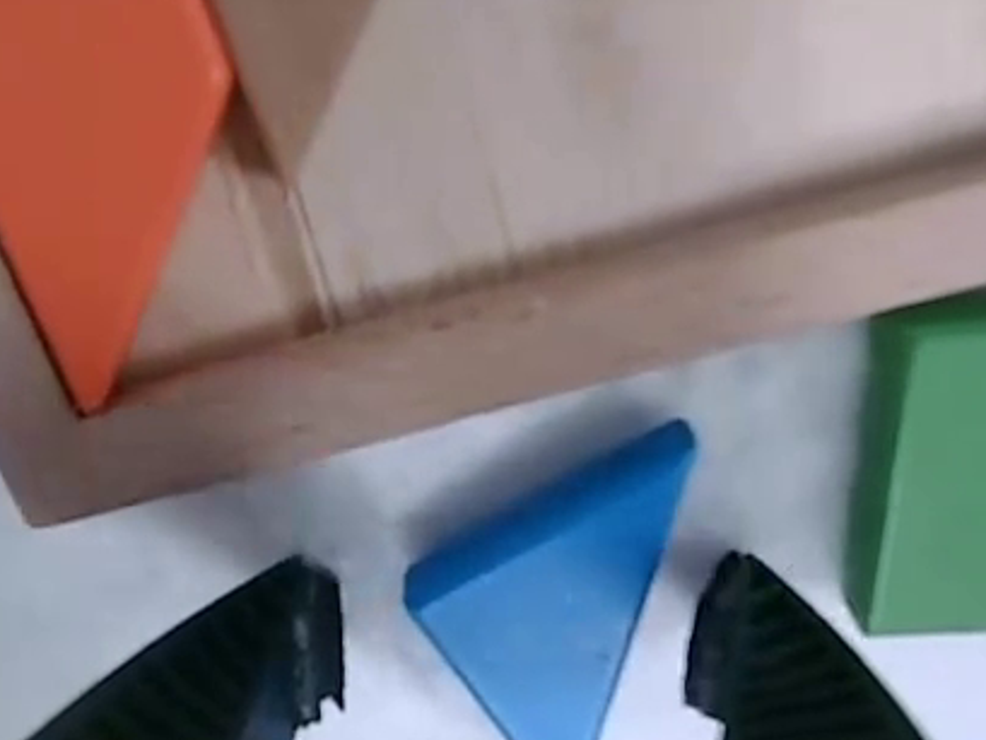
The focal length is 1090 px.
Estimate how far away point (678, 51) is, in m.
0.103
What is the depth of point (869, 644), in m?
0.130
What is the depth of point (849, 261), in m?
0.105
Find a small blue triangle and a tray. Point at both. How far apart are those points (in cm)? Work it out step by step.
Small blue triangle: at (558, 586), depth: about 11.8 cm
Tray: at (562, 321), depth: about 10.7 cm
Difference in the image plane: about 2.8 cm
Depth difference = 11.8 - 10.7 = 1.1 cm
Total distance = sqrt(difference in the image plane^2 + depth difference^2) = sqrt(2.8^2 + 1.1^2) = 3.0 cm
